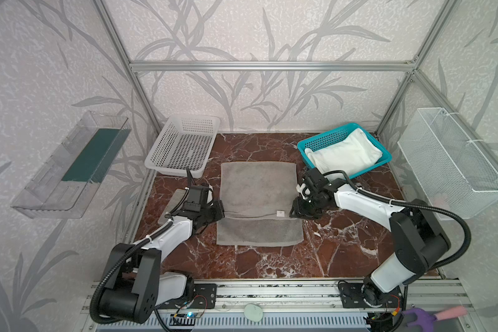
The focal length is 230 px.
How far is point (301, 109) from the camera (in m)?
1.189
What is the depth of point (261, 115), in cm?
121.5
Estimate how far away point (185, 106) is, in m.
1.159
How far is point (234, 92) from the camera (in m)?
1.102
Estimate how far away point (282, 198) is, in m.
0.987
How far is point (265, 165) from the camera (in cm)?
109.3
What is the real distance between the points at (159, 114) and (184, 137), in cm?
17.0
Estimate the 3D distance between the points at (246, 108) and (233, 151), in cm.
23.1
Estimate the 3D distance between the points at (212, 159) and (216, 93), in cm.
31.9
